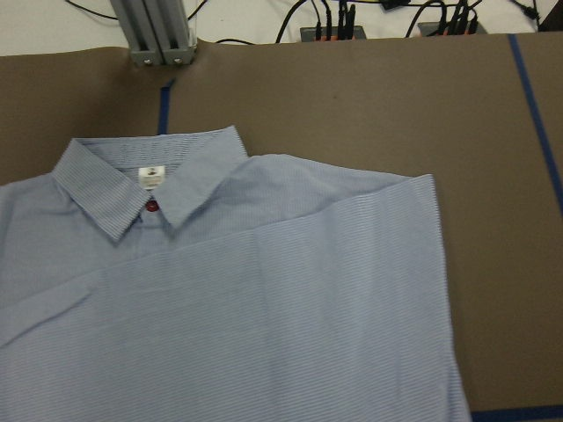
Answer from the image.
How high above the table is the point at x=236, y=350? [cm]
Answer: 0.0
